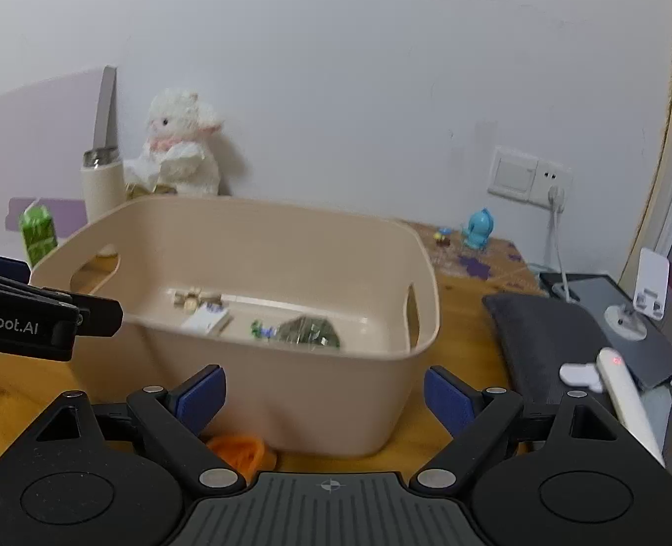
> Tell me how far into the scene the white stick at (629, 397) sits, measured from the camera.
The white stick at (629, 397) sits about 221 mm away.
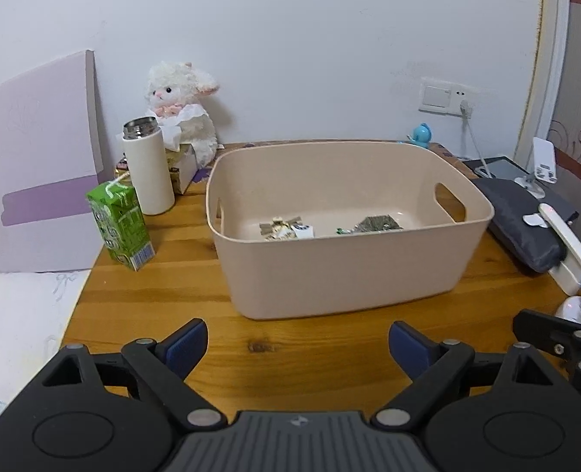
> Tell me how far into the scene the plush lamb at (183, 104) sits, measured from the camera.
The plush lamb at (183, 104) sits about 578 mm away.
